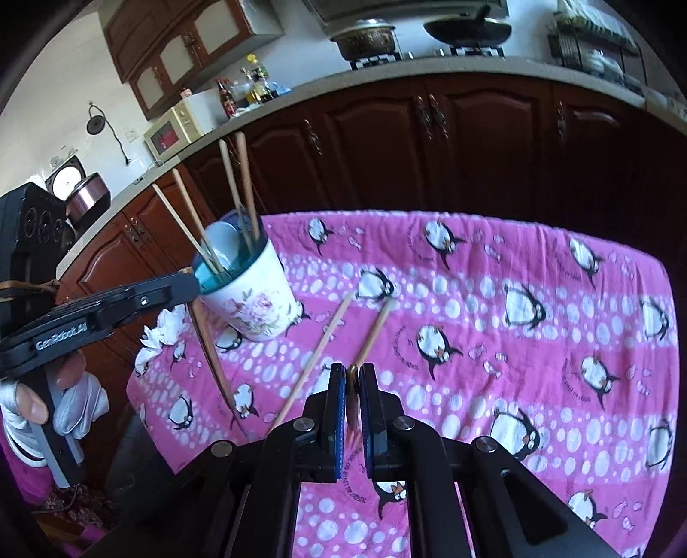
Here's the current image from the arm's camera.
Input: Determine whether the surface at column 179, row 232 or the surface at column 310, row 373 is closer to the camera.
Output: the surface at column 310, row 373
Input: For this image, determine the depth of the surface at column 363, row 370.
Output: 4.5 inches
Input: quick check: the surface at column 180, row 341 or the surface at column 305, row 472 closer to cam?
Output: the surface at column 305, row 472
